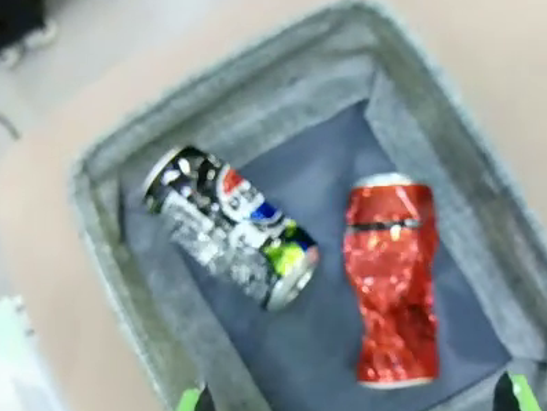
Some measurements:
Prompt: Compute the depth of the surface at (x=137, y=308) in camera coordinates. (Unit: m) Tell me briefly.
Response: Roughly 0.308m from the viewpoint.

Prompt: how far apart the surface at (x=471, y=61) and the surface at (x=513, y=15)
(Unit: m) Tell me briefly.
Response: Close to 0.062m.

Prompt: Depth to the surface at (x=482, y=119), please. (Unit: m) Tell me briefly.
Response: Somewhere near 0.341m.

